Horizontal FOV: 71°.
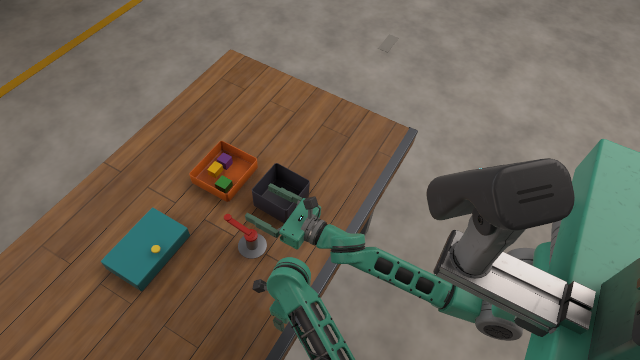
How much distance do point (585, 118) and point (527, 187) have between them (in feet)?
10.04

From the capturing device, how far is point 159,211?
4.656 feet

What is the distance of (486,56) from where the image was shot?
3308 millimetres

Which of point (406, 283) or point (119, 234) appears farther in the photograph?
point (119, 234)

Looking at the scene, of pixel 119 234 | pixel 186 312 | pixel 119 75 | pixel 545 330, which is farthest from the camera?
pixel 119 75

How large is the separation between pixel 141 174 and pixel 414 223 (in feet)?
4.78

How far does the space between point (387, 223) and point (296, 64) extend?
1.36 meters

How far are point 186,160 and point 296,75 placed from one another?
1.63 meters

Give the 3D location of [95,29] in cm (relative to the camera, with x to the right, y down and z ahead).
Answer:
(-160.7, -107.7, 322.6)

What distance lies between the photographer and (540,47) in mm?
3407

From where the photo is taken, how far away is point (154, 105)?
2838mm

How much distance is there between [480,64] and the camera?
10.666 feet

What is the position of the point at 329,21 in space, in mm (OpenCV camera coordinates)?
(73, -1212, 3447)

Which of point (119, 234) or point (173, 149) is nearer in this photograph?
point (119, 234)

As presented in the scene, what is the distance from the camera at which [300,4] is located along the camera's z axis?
11.659 feet

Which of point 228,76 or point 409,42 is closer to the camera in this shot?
point 228,76

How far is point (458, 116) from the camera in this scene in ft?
9.62

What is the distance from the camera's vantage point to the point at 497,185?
395 millimetres

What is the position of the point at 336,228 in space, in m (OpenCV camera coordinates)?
(0.039, 0.115, 1.064)

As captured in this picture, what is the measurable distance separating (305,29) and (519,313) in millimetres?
3149

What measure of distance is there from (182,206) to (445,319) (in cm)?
136.3

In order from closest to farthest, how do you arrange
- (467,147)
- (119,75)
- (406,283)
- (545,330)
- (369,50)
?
1. (545,330)
2. (406,283)
3. (467,147)
4. (119,75)
5. (369,50)

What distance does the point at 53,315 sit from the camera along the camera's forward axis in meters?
1.27
